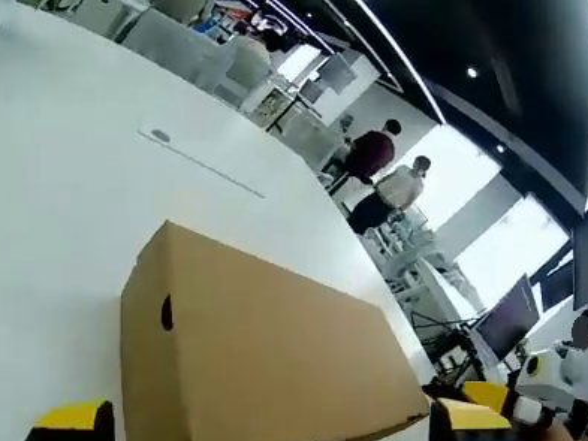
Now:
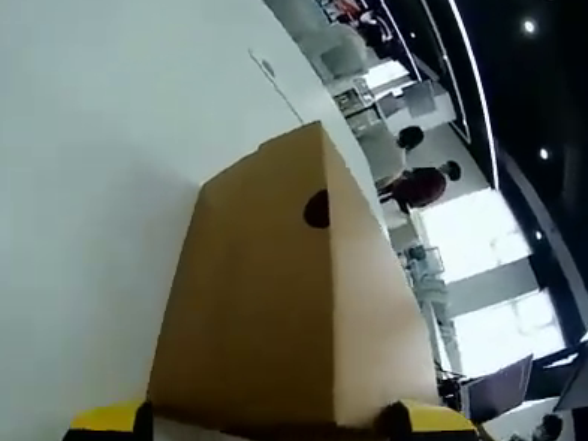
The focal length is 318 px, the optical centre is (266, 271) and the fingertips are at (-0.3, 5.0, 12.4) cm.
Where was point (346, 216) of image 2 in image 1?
[199, 302]
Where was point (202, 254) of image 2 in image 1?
[131, 356]
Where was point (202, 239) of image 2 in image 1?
[129, 341]
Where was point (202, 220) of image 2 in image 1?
[126, 323]
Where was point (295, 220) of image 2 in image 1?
[158, 325]
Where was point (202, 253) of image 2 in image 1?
[131, 355]
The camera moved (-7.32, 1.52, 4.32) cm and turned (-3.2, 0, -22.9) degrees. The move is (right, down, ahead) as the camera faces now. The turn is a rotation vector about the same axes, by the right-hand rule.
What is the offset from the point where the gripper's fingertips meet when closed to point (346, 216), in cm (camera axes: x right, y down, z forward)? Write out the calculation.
In image 1: (199, 302)
Lens distortion: small
With the camera's turn undone = (199, 302) rotated by (3.2, 0, 22.9) degrees = (196, 256)
Disparity in x = 196 − 346 = -150 px
Pixels from centre = 196 − 266 = -70 px
Depth = (focal length × move right − pixels from centre × move ahead) / disparity = (318 × (-7.32) − (-70) × 4.32) / (-150) = (-2327.76 − (-302.4)) / (-150) = -2025.36 / (-150) = 13.5 cm
Right of the camera = (x − centre x) × depth / focal length = (346 − 266) × 13.5 / 318 = 3.4 cm
Down from the camera = (y − centre y) × depth / focal length = (216 − 271) × 13.5 / 318 = -2.3 cm
From the fingertips = (right, down, depth) − fingertips = (3.4, -2.3, 13.5) − (-0.3, 5.0, 12.4) = (3.7, -7.3, 1.1) cm
Would closing now pinch that exact spot? no
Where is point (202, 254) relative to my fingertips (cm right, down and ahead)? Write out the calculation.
In image 1: (131, 356)
Lens distortion: too large to triangulate
Estimated depth ≈ 16.4 cm
Right of the camera = (x − centre x) × depth / focal length = (202 − 266) × 16.4 / 318 = -3.3 cm
Down from the camera = (y − centre y) × depth / focal length = (254 − 271) × 16.4 / 318 = -0.9 cm
From the fingertips = (right, down, depth) − fingertips = (-3.3, -0.9, 16.4) − (-0.3, 5.0, 12.4) = (-3.0, -5.9, 4.0) cm
Would closing now pinch that exact spot? no
